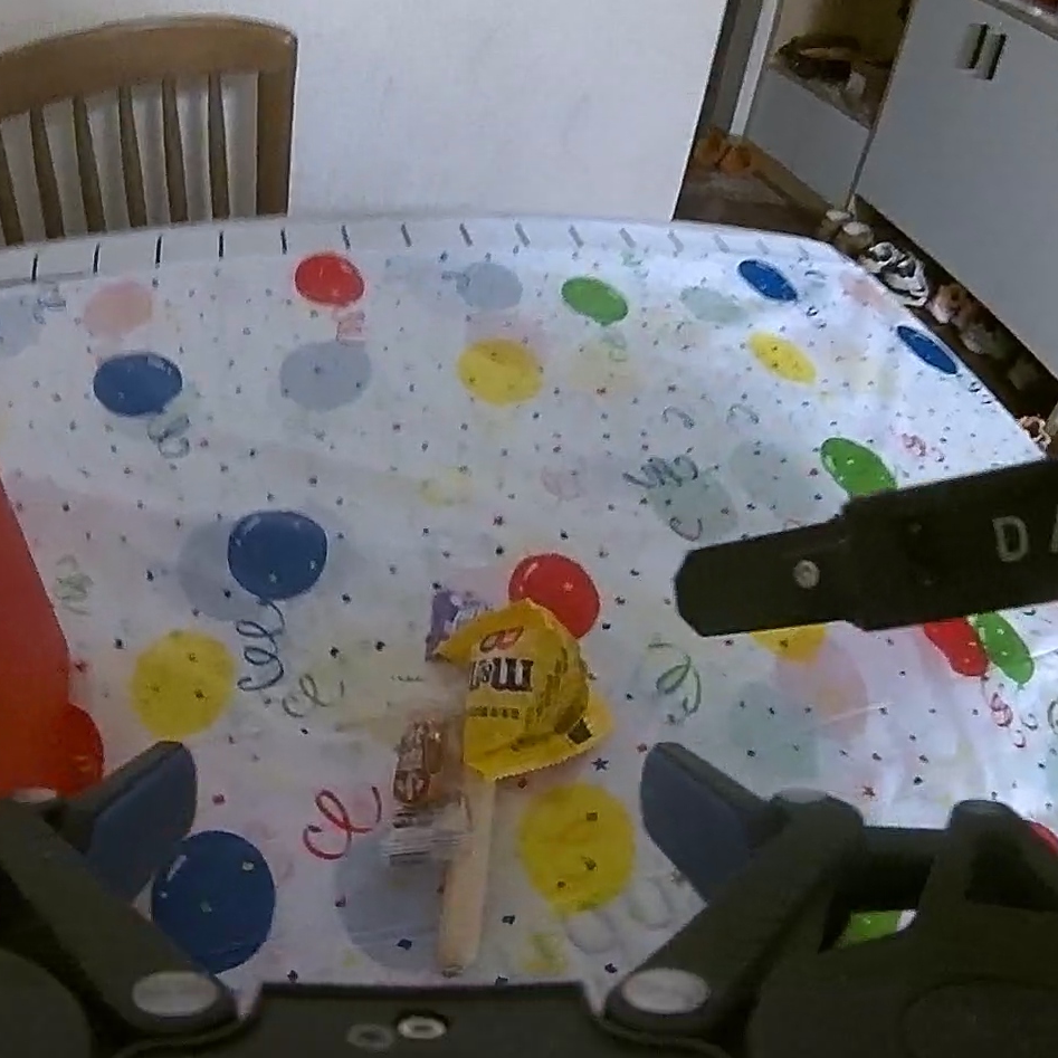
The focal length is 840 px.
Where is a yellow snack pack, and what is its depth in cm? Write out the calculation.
Position in the image: (537, 714)
Edges: (488, 613), (548, 766)
Size in the image = √((548 − 488)² + (766 − 613)²) = 164 px
Actual size ≈ 5.2 cm
Depth = focal length × actual size ÷ size in the image = 840 × 5.2 ÷ 164 = 26.6 cm
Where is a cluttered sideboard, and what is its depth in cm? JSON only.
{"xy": [1046, 22], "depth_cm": 129.8}
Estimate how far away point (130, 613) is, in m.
0.289
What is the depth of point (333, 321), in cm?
41.6
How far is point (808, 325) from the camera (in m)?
0.467
